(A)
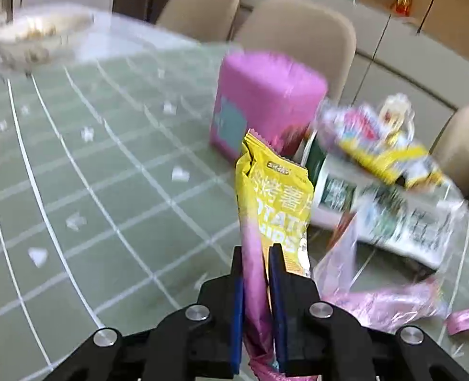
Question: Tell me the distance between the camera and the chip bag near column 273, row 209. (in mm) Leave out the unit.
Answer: 137

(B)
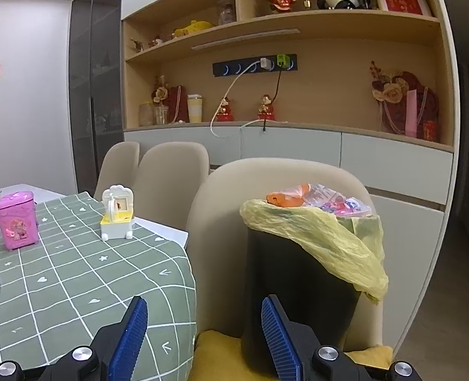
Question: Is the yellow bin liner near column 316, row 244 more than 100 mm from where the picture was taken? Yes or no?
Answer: yes

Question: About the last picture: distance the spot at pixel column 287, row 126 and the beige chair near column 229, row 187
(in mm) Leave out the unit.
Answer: 572

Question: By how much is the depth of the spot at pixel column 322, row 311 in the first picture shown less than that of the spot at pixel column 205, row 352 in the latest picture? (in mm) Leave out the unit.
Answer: 346

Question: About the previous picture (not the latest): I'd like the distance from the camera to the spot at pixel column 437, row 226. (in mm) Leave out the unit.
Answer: 206

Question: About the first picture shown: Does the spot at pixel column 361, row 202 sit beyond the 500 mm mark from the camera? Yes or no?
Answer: no

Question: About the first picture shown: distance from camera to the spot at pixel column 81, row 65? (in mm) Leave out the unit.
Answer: 368

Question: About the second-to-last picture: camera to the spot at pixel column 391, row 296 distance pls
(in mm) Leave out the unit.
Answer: 173

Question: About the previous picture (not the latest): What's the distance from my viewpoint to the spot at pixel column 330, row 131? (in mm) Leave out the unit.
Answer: 250

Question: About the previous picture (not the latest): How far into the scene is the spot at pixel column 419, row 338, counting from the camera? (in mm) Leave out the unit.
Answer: 61

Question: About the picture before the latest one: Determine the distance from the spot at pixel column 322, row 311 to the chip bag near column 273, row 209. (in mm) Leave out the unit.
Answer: 65

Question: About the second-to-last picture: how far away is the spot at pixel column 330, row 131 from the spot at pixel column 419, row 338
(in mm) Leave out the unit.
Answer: 214

